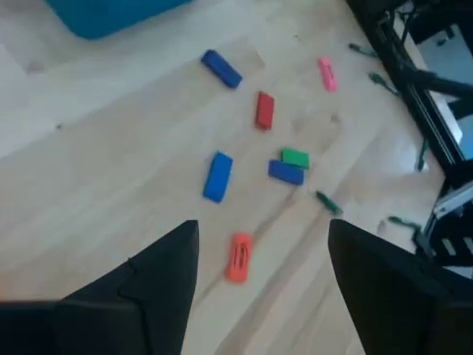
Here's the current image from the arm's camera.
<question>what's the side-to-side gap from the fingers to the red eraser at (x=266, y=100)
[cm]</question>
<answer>right 2.5 centimetres</answer>
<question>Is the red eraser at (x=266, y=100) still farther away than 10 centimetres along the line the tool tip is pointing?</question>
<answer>yes</answer>
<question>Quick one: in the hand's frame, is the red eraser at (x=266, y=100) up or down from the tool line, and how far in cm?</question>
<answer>up 1.5 centimetres</answer>
